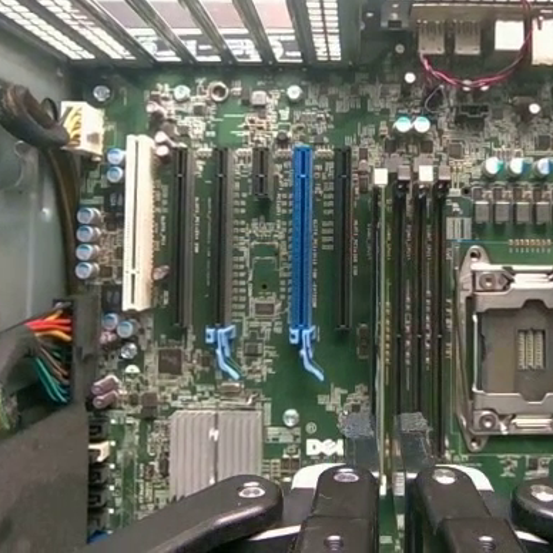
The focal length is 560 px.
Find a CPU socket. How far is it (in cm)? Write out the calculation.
Position in the image: (530, 347)
Edge pixels: (531, 265), (531, 433)
Apparent size = 433 − 265 = 168 px
Physical size ≈ 8.4 cm
Depth = focal length × physical size / apparent size = 560 × 8.4 / 168 = 28.0 cm
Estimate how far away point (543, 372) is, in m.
0.285
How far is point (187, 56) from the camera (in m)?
0.280
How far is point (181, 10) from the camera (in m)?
0.225
